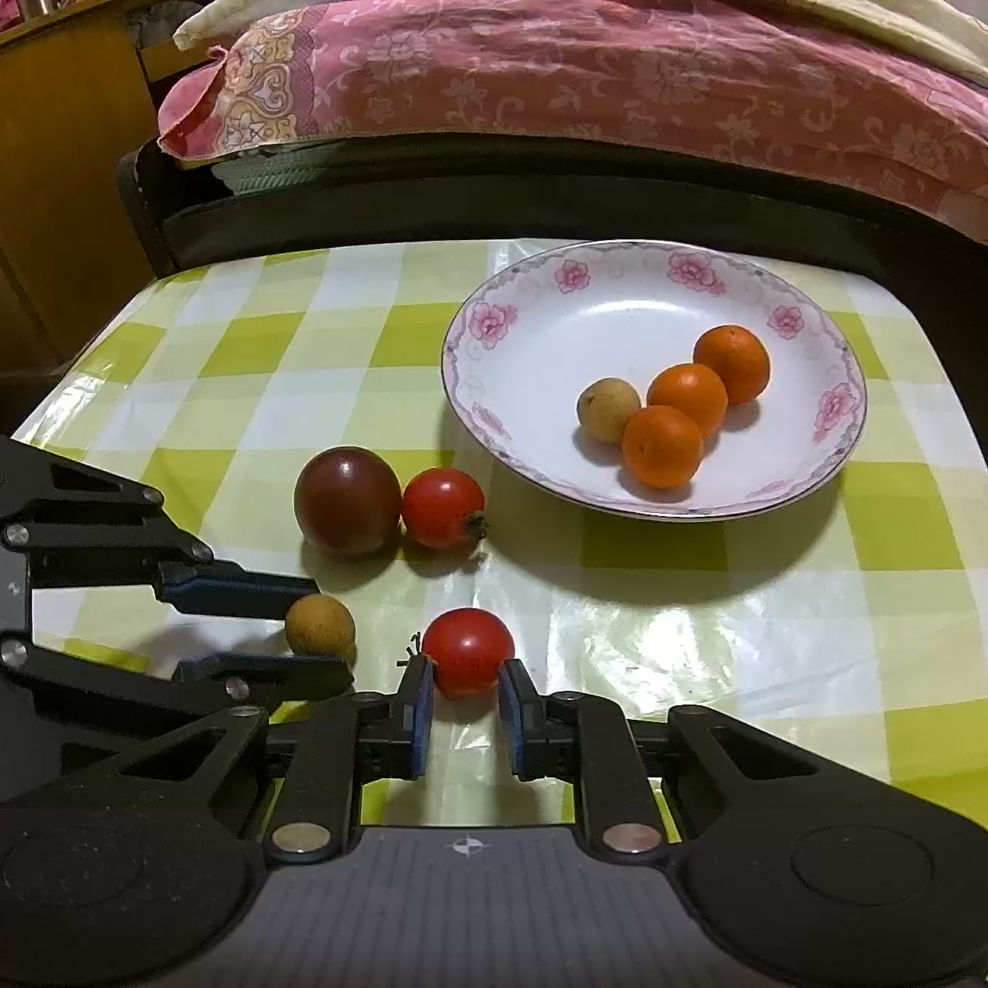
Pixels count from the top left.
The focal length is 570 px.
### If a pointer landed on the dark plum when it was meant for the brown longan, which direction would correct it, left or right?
right

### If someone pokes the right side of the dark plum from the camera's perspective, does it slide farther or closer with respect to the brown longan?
farther

